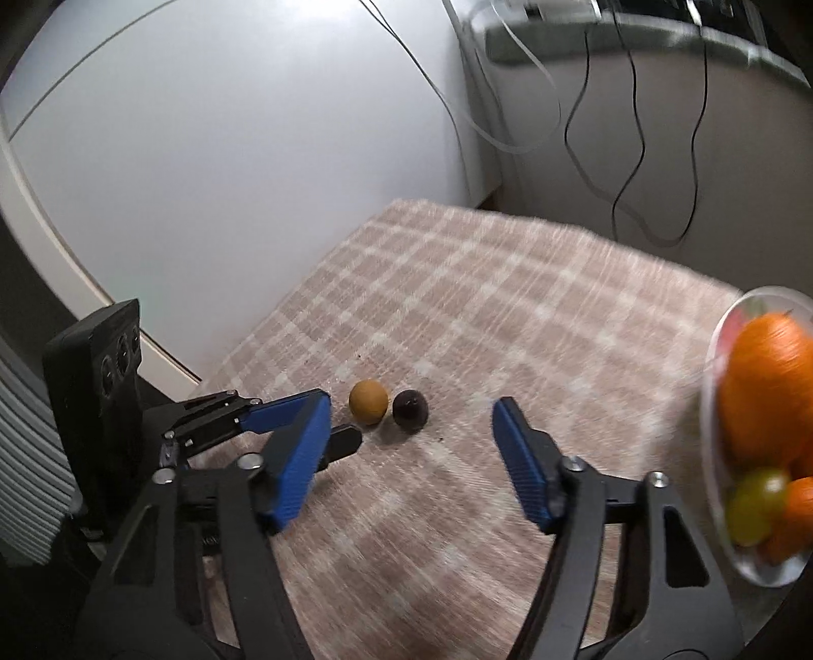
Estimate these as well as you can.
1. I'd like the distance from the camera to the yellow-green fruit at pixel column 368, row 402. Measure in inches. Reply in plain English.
From the lens, the yellow-green fruit at pixel column 368, row 402 is about 7 inches away.
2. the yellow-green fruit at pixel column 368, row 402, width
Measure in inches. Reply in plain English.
Edge to edge, the yellow-green fruit at pixel column 368, row 402 spans 1 inch.
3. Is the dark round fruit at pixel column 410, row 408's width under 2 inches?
Yes.
